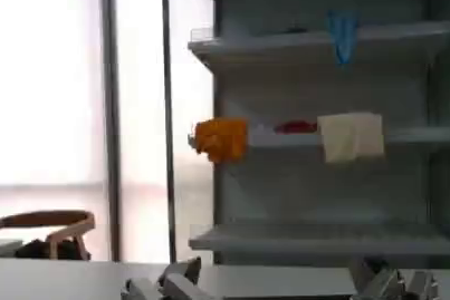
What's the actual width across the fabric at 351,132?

Approx. 0.20 meters.

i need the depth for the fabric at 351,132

Approx. 1.20 meters.

